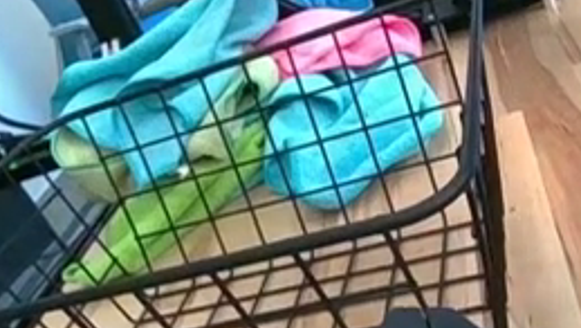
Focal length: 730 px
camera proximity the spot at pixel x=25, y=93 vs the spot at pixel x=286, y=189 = spot at pixel x=286, y=189
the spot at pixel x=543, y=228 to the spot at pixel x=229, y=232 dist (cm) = 22.9
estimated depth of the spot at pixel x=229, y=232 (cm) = 52.2
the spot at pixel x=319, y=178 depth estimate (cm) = 51.0
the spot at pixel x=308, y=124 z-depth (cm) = 54.5
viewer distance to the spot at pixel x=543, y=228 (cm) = 37.8
